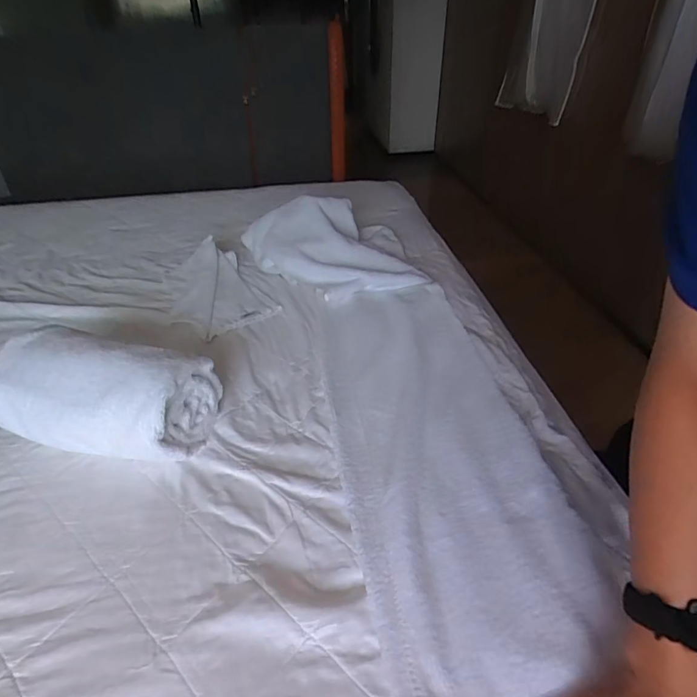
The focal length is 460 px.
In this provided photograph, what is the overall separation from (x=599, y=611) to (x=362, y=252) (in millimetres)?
720

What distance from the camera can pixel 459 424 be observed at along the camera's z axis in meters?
0.633

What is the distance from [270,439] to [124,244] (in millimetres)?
791

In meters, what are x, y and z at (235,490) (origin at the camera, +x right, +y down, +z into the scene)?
(-0.142, 0.181, 0.570)

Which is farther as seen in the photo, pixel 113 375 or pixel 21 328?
pixel 21 328

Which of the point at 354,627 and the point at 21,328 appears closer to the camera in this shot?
the point at 354,627

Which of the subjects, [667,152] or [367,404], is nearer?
[367,404]

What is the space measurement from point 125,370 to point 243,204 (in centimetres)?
95.2

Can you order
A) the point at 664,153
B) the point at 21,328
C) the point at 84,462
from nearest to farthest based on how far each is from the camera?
the point at 84,462 < the point at 21,328 < the point at 664,153

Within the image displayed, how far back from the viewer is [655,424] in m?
0.332

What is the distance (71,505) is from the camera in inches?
21.73

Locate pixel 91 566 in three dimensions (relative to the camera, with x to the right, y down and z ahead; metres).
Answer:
(-0.282, 0.240, 0.487)

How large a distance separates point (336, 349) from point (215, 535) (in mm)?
372

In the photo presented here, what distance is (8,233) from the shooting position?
123.2cm

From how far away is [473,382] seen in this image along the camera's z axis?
71.7 centimetres

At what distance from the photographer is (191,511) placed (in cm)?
54.9

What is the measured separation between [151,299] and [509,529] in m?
0.800

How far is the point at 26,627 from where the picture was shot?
43.6cm

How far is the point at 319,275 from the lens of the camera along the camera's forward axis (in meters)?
0.923

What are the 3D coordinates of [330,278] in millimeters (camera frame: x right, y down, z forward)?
(-35, -137, 921)

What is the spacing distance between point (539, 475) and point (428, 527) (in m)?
0.163

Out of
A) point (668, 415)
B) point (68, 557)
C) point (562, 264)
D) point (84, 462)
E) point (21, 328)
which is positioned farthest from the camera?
point (562, 264)

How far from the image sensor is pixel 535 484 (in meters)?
0.548
